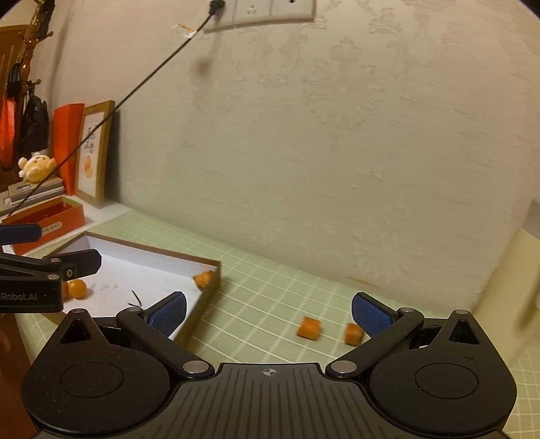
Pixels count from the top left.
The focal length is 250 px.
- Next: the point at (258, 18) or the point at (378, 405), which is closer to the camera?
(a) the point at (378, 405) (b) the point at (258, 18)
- a
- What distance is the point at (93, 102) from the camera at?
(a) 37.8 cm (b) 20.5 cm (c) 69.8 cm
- c
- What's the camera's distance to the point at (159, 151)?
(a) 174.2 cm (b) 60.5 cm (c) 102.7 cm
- b
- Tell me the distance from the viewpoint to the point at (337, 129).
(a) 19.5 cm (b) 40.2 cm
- b
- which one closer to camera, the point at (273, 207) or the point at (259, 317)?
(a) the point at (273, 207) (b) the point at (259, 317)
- b
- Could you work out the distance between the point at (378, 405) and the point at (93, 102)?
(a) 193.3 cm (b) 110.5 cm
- b
